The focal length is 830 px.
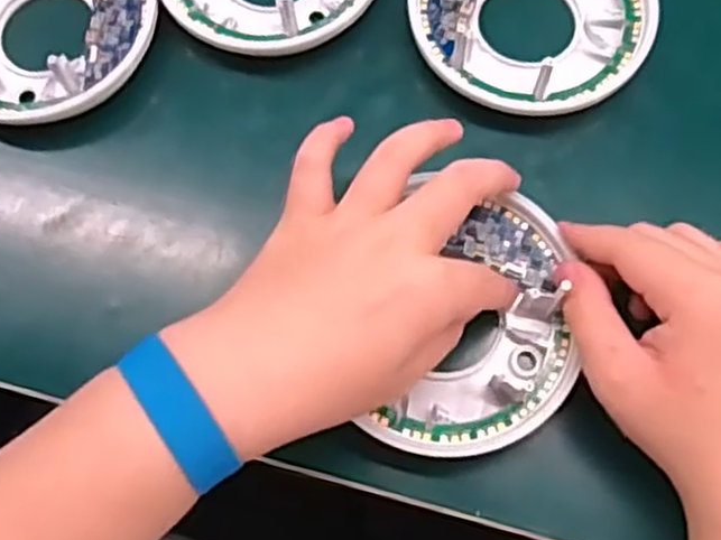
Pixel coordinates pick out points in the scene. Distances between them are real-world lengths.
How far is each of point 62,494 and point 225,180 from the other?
0.617 ft

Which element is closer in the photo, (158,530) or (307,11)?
(158,530)

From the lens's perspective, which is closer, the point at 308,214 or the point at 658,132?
the point at 308,214

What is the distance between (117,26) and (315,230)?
0.627ft

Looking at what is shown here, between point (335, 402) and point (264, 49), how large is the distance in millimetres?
216

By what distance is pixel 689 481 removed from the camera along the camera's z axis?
349mm

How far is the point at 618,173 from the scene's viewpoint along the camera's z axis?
436 mm

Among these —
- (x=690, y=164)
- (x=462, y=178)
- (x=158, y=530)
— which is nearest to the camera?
(x=158, y=530)

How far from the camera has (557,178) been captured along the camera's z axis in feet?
1.43

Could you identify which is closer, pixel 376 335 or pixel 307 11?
pixel 376 335

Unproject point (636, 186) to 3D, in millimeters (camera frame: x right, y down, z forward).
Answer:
(145, -45, 433)

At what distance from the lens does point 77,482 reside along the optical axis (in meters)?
0.31

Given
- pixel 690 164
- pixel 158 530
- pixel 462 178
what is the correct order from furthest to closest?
pixel 690 164 > pixel 462 178 > pixel 158 530

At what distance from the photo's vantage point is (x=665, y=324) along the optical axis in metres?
0.35

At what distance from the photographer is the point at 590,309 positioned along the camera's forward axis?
1.197ft

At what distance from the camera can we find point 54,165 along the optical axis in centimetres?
44.9

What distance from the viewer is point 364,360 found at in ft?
1.07

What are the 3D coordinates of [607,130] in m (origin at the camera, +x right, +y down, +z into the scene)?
(0.133, -0.076, 0.442)

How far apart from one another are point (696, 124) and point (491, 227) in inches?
5.23

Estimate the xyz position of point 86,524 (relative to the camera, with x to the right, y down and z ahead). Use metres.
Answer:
(-0.097, 0.089, 0.308)

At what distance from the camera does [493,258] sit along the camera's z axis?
408 millimetres

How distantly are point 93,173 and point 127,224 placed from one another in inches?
1.47

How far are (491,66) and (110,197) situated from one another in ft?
0.71
